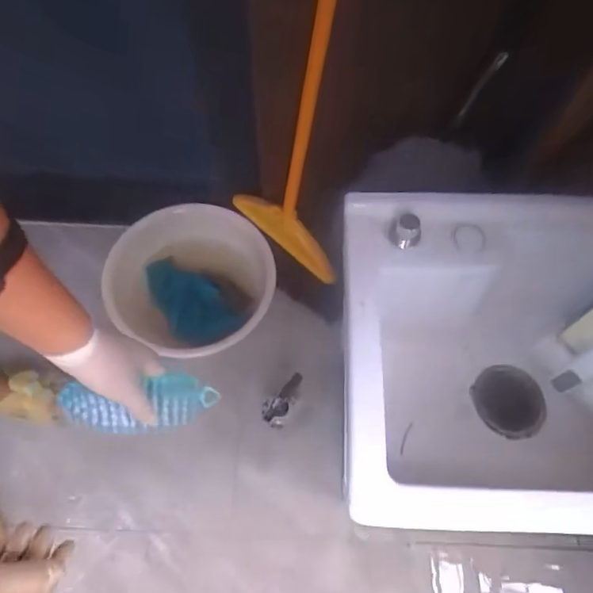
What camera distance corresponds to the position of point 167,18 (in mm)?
675

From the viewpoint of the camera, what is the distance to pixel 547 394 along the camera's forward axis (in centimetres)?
75.8

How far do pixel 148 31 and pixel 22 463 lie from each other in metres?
0.72

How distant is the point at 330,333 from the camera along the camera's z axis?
3.247ft

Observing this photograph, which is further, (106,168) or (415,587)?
(106,168)

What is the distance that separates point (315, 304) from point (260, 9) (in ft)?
1.77

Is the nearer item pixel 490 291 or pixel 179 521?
pixel 490 291

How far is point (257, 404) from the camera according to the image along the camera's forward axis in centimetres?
90.8

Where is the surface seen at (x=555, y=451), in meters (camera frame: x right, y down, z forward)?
(0.374, 0.224, 0.733)

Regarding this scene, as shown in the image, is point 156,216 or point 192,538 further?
point 156,216

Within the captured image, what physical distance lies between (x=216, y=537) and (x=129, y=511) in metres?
0.15

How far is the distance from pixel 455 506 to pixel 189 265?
0.68m

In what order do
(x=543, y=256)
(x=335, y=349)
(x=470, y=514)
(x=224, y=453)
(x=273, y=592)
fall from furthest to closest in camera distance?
1. (x=335, y=349)
2. (x=224, y=453)
3. (x=273, y=592)
4. (x=543, y=256)
5. (x=470, y=514)

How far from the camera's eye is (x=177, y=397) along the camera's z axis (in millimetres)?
536

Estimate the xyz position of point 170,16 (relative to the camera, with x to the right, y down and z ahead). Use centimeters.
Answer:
(-16.6, -37.0, 66.9)

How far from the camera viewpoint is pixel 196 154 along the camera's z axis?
3.233 feet

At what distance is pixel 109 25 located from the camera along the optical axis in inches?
28.13

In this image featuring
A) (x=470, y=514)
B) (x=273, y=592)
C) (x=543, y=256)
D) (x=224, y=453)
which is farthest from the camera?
(x=224, y=453)

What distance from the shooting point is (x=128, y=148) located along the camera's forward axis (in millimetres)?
979

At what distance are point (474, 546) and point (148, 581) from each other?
0.53 m

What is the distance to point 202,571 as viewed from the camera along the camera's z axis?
0.80 m

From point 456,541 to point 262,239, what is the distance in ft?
2.02

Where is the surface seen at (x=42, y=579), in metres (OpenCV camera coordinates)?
(-0.196, 0.218, 0.392)
